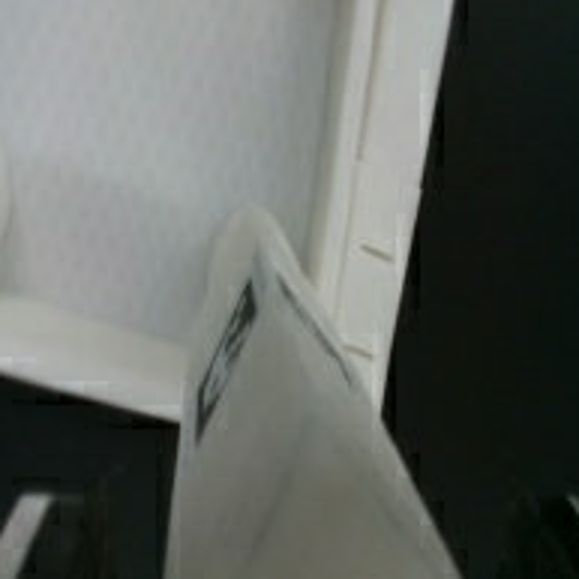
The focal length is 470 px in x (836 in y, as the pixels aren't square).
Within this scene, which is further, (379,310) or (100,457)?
(100,457)

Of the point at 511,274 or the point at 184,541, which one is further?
the point at 511,274

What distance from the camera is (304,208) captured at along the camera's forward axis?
7.13 inches

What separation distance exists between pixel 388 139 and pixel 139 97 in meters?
0.087

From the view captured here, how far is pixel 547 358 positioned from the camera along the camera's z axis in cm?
20.5

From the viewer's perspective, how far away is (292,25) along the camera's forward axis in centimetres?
17.1

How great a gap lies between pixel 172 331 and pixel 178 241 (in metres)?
0.020

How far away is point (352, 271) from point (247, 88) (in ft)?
0.177

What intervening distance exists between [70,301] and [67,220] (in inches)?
0.67

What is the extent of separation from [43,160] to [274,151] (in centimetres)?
8.2

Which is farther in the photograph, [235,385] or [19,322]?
[19,322]

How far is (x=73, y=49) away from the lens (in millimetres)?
162

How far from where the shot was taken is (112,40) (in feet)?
0.537

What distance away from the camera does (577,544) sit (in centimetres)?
7.4

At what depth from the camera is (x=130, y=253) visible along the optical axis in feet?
0.573

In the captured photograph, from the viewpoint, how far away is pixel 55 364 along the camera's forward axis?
15.1 cm

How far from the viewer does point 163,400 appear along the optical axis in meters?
0.157

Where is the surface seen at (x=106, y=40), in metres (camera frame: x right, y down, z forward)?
(-0.063, -0.049, 0.163)

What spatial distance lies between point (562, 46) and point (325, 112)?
9.5 cm

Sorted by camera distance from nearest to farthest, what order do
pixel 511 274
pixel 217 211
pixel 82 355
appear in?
1. pixel 82 355
2. pixel 217 211
3. pixel 511 274

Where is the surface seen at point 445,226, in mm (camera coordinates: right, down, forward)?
(62, -14, 190)

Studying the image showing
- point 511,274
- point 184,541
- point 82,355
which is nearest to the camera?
point 184,541

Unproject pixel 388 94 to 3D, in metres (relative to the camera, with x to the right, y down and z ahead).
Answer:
(0.032, -0.035, 0.153)
